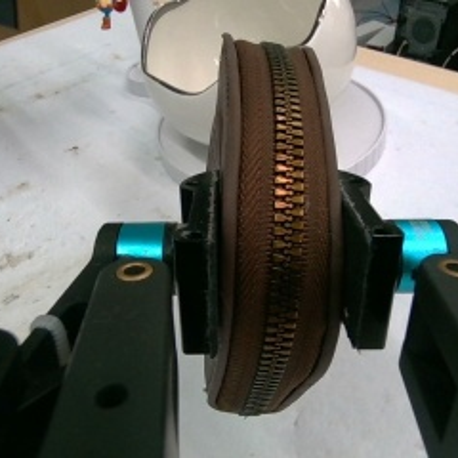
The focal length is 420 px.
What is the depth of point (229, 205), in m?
0.092
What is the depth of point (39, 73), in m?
0.446
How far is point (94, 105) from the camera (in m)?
0.379
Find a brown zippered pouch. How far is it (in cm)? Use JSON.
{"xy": [268, 208], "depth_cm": 9.0}
